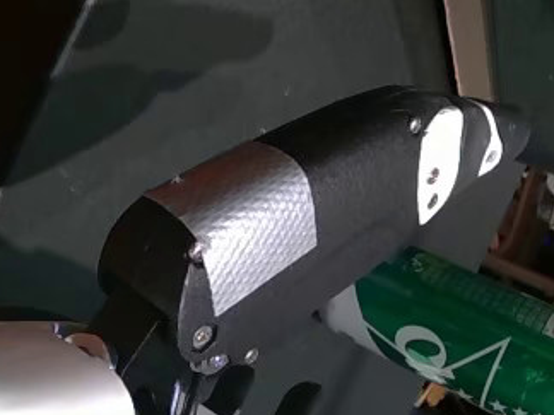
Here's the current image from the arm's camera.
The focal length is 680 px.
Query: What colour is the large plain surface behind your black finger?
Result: Dark grey
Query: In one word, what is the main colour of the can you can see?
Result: Green
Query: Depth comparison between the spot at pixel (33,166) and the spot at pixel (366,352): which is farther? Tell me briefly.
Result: It would be the spot at pixel (366,352).
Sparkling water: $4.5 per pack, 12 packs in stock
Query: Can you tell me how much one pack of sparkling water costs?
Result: One pack of sparkling water costs $4.5.
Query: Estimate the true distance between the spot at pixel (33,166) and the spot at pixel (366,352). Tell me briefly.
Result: The distance is about 28.6 cm.
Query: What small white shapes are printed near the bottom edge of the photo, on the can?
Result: Stars
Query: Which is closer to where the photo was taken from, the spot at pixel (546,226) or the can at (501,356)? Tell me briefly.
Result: That's the can at (501,356).
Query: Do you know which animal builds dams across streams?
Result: The beaver
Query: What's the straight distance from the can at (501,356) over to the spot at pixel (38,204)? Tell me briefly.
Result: I'd say 18.4 cm.
